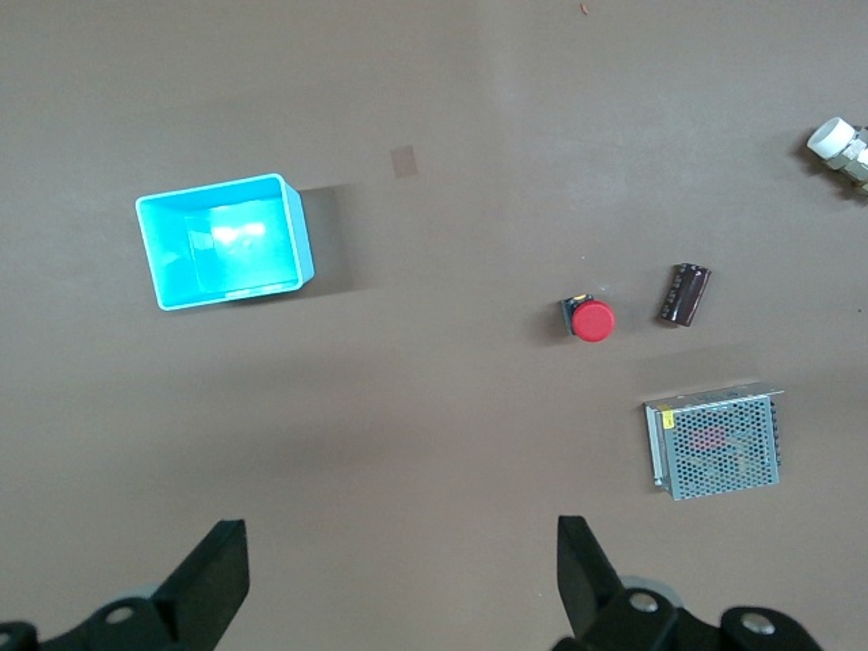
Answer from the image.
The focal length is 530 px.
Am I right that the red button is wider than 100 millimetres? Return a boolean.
false
